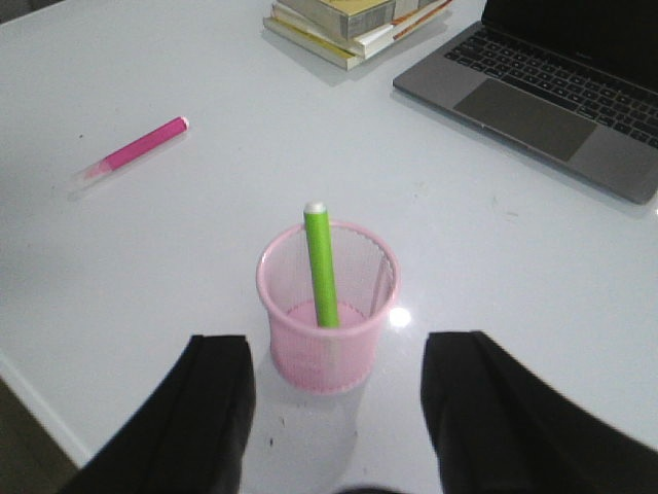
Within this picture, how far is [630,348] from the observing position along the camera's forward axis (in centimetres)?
39.9

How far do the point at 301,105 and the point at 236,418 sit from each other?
0.53m

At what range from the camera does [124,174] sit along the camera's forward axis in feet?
1.66

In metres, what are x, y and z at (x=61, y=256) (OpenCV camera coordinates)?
(-0.227, 0.019, 0.437)

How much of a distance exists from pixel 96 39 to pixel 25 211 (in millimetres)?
305

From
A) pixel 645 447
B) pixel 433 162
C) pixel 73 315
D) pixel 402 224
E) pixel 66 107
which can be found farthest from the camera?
pixel 66 107

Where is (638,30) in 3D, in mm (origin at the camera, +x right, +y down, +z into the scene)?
(365, -238, 593)

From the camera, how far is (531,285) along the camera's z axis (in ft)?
1.43

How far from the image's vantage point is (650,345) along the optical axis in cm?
40.2

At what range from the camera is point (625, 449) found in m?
0.07

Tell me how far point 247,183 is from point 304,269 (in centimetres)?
16.8

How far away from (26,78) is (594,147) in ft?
2.12

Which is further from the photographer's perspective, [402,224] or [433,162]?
[433,162]

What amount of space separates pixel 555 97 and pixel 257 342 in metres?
0.45

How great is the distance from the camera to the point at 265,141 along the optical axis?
54.6 centimetres

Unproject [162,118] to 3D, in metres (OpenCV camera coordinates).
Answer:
(-0.180, -0.129, 0.564)

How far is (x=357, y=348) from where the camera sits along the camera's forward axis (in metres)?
0.31

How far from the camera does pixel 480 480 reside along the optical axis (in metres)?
0.07

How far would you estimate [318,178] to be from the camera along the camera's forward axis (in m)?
0.51

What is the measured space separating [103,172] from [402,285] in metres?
0.31

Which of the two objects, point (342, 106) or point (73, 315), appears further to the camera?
point (342, 106)

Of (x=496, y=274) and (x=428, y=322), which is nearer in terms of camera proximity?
(x=428, y=322)

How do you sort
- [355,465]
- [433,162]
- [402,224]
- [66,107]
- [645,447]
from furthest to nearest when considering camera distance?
[66,107], [433,162], [402,224], [355,465], [645,447]
